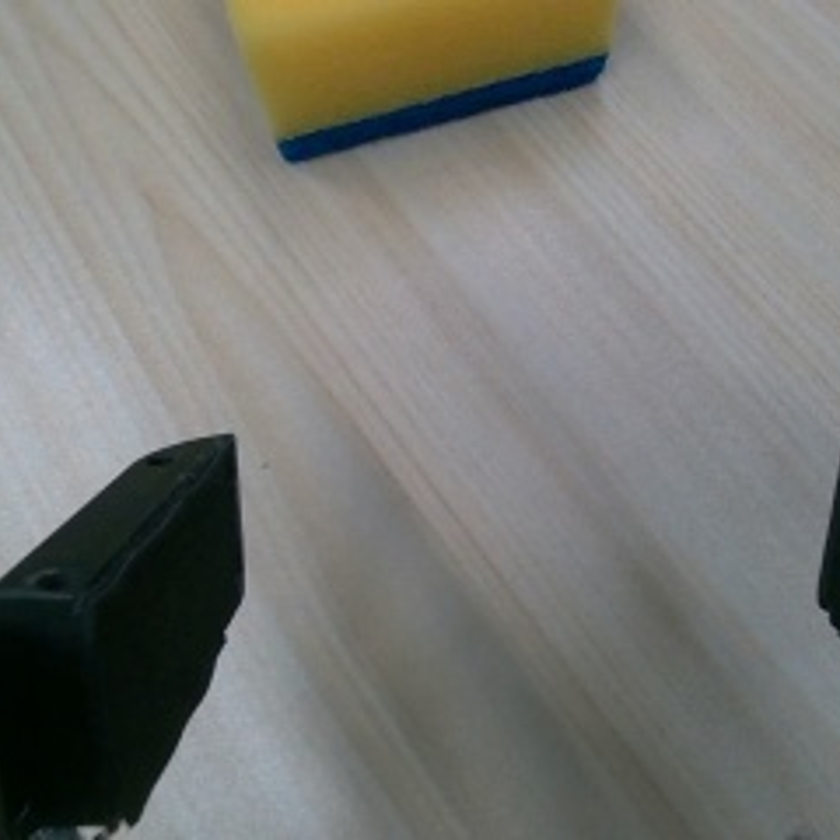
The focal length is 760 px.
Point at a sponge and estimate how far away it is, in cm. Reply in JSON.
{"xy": [372, 68], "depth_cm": 13.9}
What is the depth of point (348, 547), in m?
0.135
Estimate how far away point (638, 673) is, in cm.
12.8
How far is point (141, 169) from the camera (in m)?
0.155
